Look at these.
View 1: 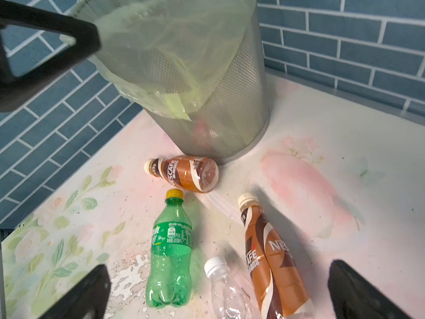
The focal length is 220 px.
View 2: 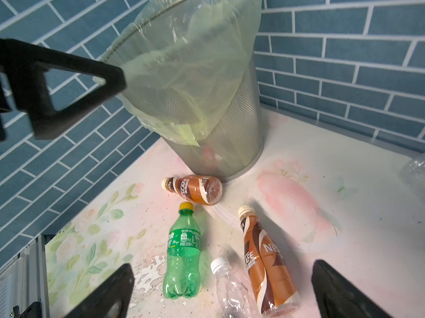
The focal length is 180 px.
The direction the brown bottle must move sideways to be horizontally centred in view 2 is left.
